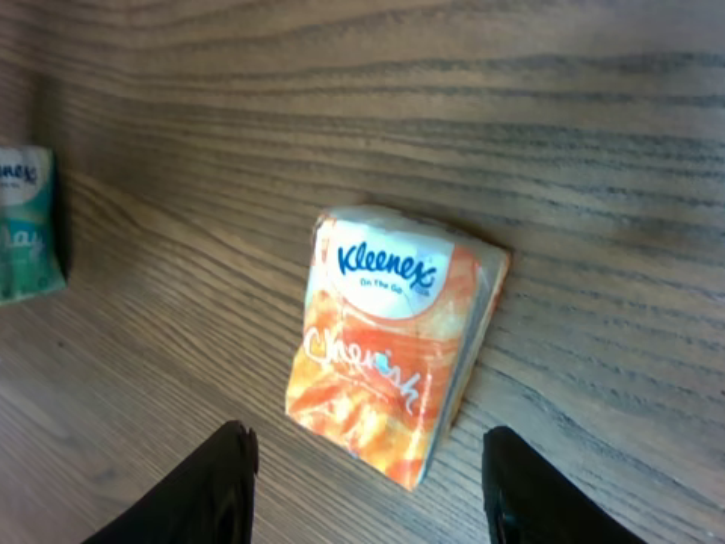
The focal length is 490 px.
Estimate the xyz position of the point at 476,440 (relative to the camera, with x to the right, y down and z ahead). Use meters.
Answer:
(0.038, 0.056, 0.161)

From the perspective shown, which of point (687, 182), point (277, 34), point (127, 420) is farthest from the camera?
point (127, 420)

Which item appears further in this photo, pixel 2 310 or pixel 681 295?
pixel 2 310

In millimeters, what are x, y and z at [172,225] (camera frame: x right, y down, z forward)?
(-81, -20, 214)

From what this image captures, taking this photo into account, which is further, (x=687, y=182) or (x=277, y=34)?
(x=277, y=34)

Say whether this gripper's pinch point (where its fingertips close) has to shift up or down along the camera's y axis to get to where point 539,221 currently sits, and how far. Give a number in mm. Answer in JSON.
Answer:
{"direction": "up", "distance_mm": 49}

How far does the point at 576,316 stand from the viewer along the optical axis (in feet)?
0.449

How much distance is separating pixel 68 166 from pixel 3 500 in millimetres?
278

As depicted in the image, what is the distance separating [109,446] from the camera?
0.910 feet

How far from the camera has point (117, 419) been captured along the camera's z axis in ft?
0.877

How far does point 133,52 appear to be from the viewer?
0.206m

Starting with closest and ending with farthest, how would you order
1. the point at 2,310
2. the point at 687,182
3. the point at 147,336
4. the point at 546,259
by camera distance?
1. the point at 687,182
2. the point at 546,259
3. the point at 147,336
4. the point at 2,310

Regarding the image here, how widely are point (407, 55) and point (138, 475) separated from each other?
0.251 m

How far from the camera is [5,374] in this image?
1.062 feet

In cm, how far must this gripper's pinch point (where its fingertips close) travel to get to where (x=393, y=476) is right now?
5.8

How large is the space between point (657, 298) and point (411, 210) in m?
0.074

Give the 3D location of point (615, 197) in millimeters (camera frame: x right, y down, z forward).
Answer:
(67, -20, 126)

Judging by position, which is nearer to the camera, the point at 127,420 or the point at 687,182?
the point at 687,182

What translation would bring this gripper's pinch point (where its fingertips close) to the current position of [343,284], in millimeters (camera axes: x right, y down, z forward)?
(-9, -31, 46)

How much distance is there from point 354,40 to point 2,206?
181 mm

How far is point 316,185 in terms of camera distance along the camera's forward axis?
0.173 meters

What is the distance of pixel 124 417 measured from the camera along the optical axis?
264mm

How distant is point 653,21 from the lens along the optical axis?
0.115m

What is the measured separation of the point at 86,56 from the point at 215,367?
0.493ft

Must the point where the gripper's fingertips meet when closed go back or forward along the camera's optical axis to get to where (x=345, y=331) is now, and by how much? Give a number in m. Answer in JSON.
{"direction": "forward", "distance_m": 0.048}

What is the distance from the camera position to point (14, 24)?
244 millimetres

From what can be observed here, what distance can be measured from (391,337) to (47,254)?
0.671 feet
